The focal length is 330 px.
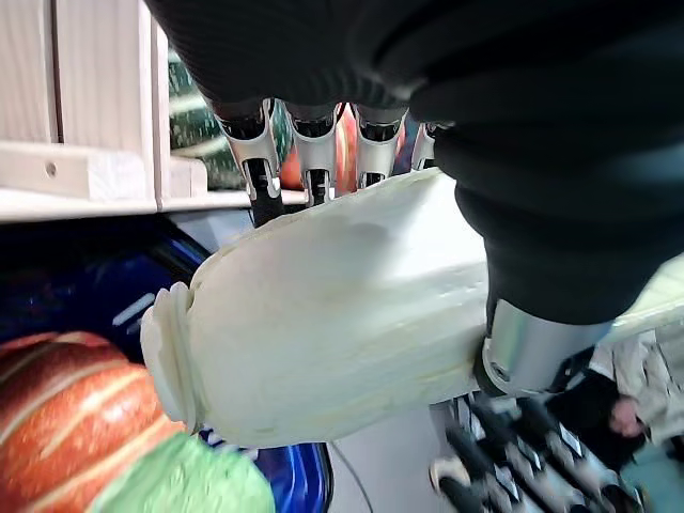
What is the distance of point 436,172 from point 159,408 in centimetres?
27.6

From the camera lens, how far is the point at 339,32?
53mm

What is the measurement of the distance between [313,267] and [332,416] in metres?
0.045

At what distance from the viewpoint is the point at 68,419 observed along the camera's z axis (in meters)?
0.233

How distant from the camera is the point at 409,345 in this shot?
9.5cm

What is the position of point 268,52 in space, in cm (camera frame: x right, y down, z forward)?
(-1.5, -4.2, 6.3)

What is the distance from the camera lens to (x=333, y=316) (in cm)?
9.8

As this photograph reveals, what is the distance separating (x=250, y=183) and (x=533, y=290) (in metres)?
0.122

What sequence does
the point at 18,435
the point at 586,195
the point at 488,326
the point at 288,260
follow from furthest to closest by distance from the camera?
the point at 18,435
the point at 288,260
the point at 488,326
the point at 586,195

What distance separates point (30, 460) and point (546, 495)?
315 mm

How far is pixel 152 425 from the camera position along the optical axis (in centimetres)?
26.1

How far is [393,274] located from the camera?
10.4cm

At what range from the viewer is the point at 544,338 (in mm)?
77

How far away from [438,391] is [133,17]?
0.244 metres

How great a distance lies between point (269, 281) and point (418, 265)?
0.047m

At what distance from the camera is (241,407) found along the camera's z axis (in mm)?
102

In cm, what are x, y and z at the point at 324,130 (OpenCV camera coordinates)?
(-0.9, -5.7, 13.1)

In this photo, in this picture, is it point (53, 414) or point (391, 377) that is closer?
point (391, 377)

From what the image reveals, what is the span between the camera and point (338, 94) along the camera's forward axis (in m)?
0.074

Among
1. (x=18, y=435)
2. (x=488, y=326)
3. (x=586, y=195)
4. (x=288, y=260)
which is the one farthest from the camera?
(x=18, y=435)

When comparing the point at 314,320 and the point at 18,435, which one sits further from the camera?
the point at 18,435

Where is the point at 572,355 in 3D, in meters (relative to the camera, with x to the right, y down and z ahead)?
(0.054, 0.019, 0.080)

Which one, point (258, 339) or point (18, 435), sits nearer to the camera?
point (258, 339)
